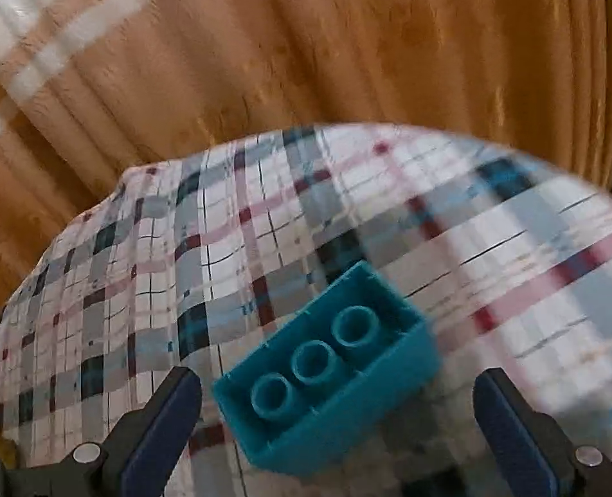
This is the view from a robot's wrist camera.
What's the depth to the spot at column 492, row 10? (Unit: cm)
Answer: ~45.6 centimeters
How far is the spot at column 279, row 469 from where the picture was taken? (Unit: cm)
Answer: ~10.2 centimeters
What's the range from the camera to the spot at column 33, row 36? (Unit: cm)
Answer: ~30.7 centimeters
please estimate depth for the spot at column 399, row 321
(Unit: cm)
Answer: ~10.8 centimeters
